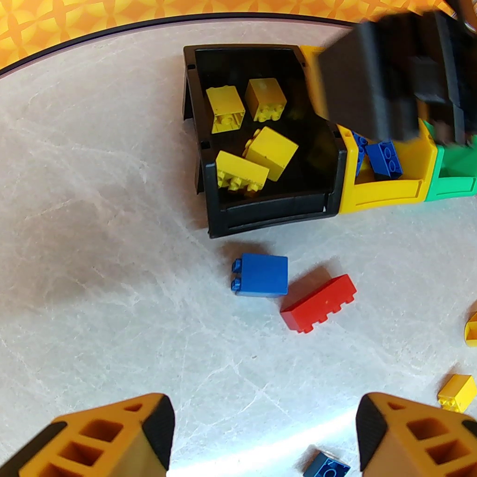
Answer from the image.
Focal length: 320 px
The gripper lines up with the blue brick near (262, 275) by moving to the right.
The position of the red brick near (319, 303), relative to the blue brick near (262, 275) in the camera's left/right, up/down and forward/back directions, is 2 inches right, 1 inch down and 0 inches forward.
